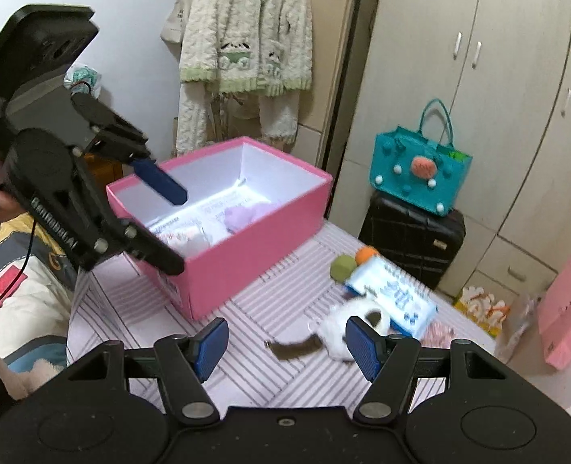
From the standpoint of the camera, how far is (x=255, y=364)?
316 mm

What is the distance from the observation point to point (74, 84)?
930mm

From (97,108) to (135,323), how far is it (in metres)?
0.257

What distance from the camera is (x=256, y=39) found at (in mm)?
929

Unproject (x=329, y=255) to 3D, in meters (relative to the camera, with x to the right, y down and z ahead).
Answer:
(0.072, 0.037, 0.485)

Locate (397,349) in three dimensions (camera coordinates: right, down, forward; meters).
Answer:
(0.037, 0.038, 0.089)

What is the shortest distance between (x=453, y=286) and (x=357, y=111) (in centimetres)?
83.8

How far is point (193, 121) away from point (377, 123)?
0.690 meters

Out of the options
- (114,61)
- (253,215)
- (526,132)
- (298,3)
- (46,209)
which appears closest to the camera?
(46,209)

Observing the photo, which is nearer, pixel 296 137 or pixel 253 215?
pixel 253 215

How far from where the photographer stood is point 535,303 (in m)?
0.837

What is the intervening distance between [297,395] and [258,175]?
402mm

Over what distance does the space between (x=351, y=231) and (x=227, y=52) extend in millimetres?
922

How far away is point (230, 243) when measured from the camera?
1.058ft

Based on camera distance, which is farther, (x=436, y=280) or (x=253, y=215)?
(x=436, y=280)

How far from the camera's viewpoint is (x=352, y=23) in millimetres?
750

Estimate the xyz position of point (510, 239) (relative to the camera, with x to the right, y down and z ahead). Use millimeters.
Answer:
(861, 10, 914)

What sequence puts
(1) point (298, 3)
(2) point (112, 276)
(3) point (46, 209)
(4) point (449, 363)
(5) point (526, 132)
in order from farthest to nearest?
(1) point (298, 3) > (5) point (526, 132) > (2) point (112, 276) > (3) point (46, 209) > (4) point (449, 363)

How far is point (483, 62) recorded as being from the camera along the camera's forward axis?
71.8 cm

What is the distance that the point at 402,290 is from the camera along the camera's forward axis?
14.98 inches

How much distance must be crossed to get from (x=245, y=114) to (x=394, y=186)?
90.5cm

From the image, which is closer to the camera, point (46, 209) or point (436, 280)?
point (46, 209)

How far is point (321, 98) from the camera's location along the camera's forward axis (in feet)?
4.116
